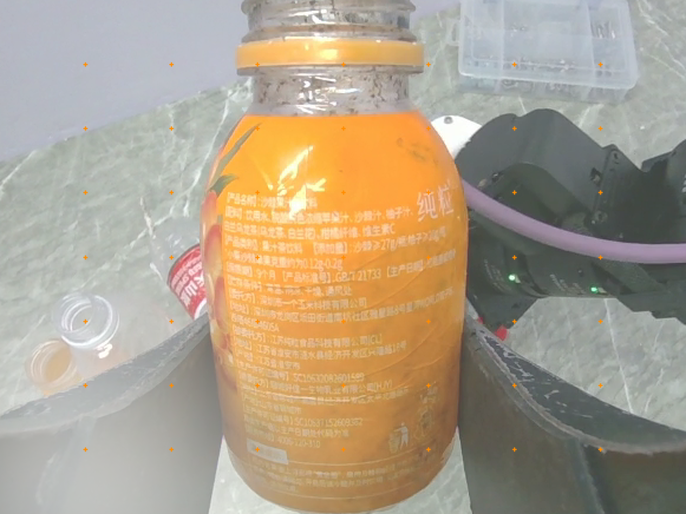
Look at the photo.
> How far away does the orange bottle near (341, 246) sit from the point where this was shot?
Approx. 9.5 cm
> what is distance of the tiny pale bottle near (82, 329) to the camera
Approx. 30.5 cm
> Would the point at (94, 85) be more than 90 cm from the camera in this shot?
No
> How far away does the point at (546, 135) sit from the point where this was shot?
Approx. 22.7 cm
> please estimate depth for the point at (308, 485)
Approx. 11.5 cm
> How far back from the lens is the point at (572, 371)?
Approx. 46.4 cm
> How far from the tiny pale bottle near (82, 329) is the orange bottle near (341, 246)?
Approx. 26.4 cm
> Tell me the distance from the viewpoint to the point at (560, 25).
Approx. 60.1 cm
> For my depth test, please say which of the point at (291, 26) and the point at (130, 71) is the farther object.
The point at (130, 71)
